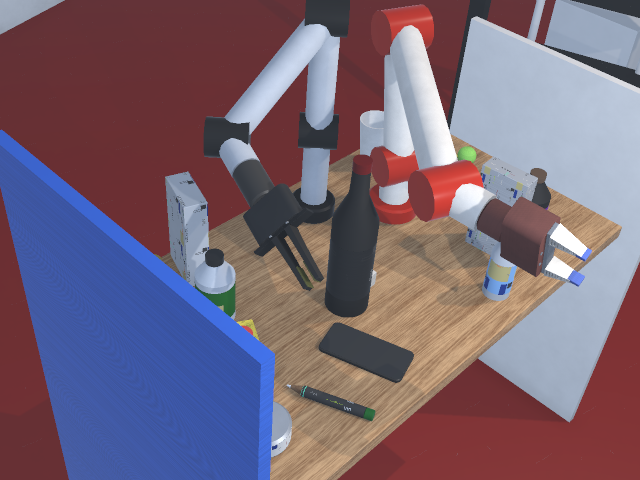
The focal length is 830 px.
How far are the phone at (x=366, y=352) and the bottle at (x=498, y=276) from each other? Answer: 0.28 m.
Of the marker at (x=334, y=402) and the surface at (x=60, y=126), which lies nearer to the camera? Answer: The marker at (x=334, y=402).
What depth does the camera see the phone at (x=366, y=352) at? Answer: 1.35 m.
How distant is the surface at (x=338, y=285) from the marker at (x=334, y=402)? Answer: 0.21 m.
